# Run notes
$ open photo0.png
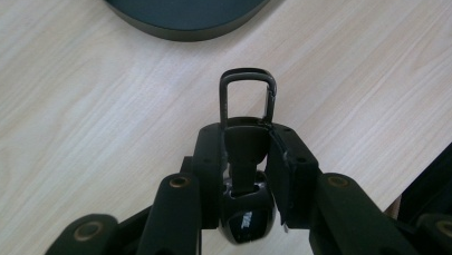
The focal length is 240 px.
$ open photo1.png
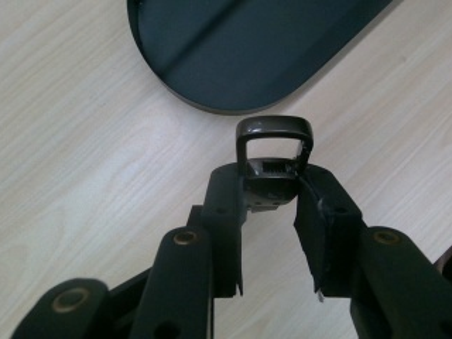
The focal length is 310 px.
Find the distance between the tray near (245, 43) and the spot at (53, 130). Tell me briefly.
6.6 in
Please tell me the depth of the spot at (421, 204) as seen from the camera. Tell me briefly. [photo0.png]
About 10.7 in from the camera.
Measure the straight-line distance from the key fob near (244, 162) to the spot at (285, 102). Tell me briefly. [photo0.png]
The distance is about 4.5 in.
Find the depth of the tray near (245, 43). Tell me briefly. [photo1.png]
The camera is 9.8 in from the tray near (245, 43).
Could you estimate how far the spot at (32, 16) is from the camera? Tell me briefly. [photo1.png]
Looks like 9.7 in.
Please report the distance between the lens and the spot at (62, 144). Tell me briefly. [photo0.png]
It's 6.9 in away.
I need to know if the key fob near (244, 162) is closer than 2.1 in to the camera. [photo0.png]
No.
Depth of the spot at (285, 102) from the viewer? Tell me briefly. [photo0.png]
Its depth is about 7.6 in.
